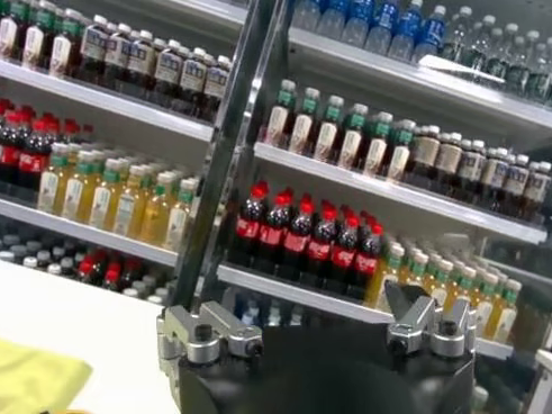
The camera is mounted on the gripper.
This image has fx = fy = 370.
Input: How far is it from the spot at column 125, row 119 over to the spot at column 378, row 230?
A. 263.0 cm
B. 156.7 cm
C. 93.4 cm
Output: C. 93.4 cm
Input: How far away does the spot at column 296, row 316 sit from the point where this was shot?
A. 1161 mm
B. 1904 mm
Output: A. 1161 mm
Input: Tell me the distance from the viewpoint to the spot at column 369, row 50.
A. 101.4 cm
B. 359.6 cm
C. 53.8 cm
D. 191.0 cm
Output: A. 101.4 cm
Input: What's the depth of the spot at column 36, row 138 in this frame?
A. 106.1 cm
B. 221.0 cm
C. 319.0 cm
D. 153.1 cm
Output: A. 106.1 cm
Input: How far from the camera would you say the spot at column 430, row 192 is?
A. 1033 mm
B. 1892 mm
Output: A. 1033 mm
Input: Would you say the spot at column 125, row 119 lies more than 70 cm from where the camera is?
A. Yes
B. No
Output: A. Yes
